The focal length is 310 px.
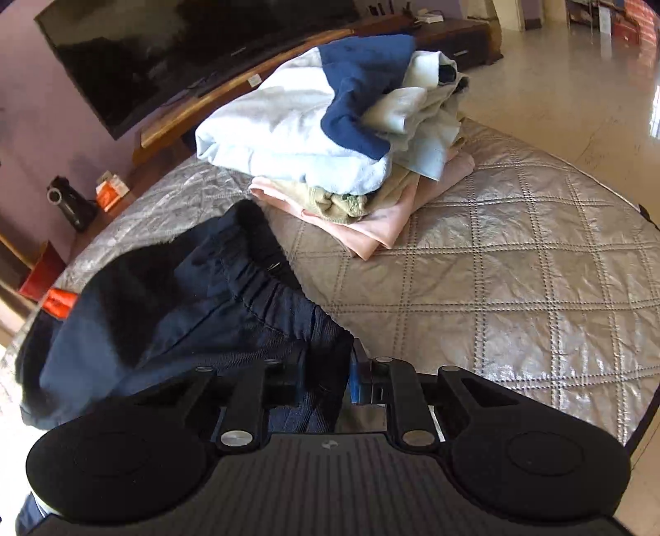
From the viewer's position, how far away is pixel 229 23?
76.3 centimetres

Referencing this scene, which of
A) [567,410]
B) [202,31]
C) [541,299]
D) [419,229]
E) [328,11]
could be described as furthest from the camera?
[328,11]

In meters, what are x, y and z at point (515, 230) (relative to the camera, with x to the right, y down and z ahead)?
(0.130, -0.033, 0.188)

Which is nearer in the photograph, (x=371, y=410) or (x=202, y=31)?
(x=371, y=410)

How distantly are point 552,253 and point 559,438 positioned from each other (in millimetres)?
163

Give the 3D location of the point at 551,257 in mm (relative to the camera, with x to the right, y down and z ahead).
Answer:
(146, -13, 166)

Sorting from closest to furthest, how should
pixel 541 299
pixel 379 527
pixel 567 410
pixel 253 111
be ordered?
pixel 379 527 < pixel 567 410 < pixel 541 299 < pixel 253 111

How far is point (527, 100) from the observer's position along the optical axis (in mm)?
941

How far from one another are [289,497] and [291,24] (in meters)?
1.308

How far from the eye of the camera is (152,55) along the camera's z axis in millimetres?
695

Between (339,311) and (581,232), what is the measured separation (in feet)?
0.609

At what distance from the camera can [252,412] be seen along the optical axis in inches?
2.60

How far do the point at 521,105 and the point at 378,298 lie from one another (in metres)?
1.264

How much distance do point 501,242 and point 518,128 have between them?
39.42 inches

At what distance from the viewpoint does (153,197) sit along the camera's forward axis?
42.9cm

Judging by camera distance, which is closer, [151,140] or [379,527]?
[379,527]

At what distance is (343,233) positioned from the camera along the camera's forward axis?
219 mm

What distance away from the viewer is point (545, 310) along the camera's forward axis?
0.150m

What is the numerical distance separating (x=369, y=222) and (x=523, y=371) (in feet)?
0.452

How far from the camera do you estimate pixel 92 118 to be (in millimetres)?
870

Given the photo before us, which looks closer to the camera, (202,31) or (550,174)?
(550,174)

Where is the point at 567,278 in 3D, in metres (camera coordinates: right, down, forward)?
(0.150, 0.001, 0.153)

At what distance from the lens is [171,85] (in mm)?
806
